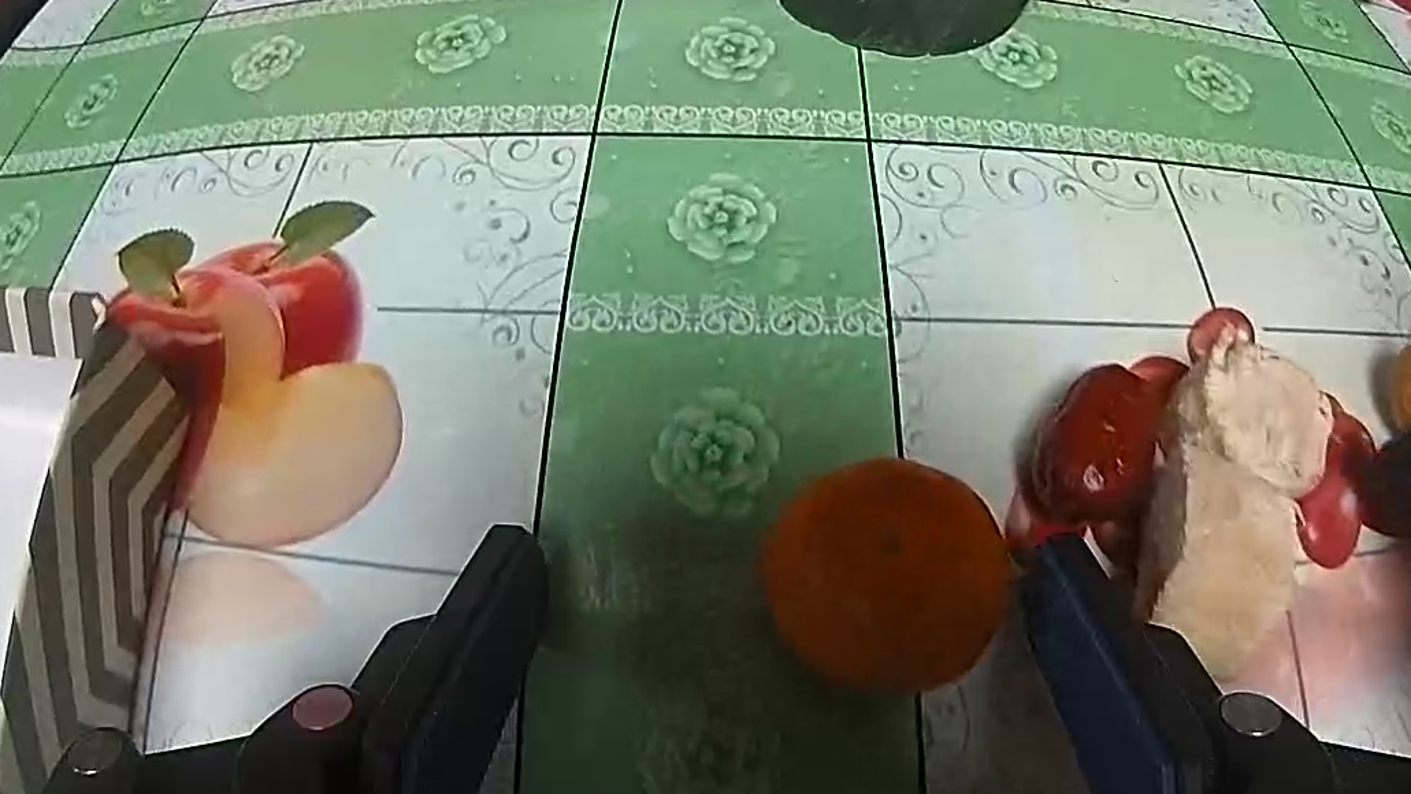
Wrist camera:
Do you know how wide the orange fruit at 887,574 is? 1.3 inches
